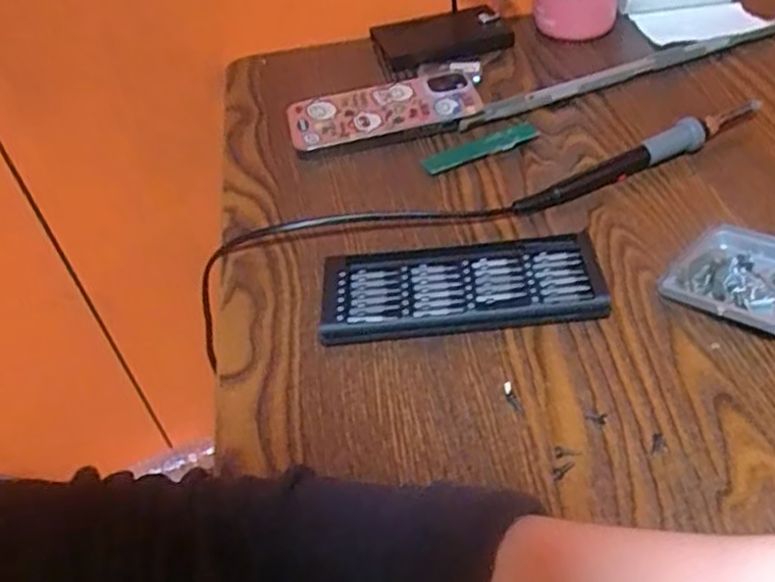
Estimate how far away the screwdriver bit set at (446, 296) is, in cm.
39.7
